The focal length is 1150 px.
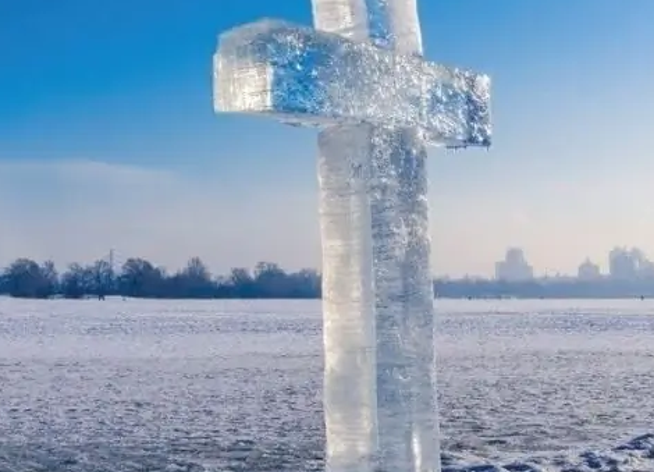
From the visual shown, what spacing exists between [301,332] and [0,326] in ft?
29.9

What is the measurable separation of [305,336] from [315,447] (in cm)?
1933

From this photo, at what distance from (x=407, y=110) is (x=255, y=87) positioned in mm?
697

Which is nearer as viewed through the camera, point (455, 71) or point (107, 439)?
point (455, 71)

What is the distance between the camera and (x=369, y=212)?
159 inches

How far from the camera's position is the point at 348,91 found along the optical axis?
12.9 ft

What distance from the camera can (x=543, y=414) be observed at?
1237 centimetres

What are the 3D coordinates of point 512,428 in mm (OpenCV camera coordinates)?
(1843, 1906, 11254)

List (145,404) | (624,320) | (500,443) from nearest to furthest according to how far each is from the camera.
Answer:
(500,443), (145,404), (624,320)

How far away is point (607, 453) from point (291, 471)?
2686 millimetres

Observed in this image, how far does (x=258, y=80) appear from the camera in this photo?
370 cm

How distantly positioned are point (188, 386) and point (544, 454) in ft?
24.3

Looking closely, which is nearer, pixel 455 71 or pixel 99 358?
pixel 455 71

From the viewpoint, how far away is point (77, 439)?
10.7m

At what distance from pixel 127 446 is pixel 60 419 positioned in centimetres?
215

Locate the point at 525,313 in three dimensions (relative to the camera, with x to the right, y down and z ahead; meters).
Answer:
(8.58, 3.36, 49.29)

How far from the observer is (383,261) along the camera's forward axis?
4.09m

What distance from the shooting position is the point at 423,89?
4.29m

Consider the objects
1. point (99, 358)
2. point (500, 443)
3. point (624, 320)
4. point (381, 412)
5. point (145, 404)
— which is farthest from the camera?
point (624, 320)

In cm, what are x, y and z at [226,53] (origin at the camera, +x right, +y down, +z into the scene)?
(-32, -59, 377)

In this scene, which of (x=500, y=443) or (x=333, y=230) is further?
(x=500, y=443)

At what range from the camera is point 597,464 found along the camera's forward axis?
8920mm

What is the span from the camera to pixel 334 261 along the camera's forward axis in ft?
13.4
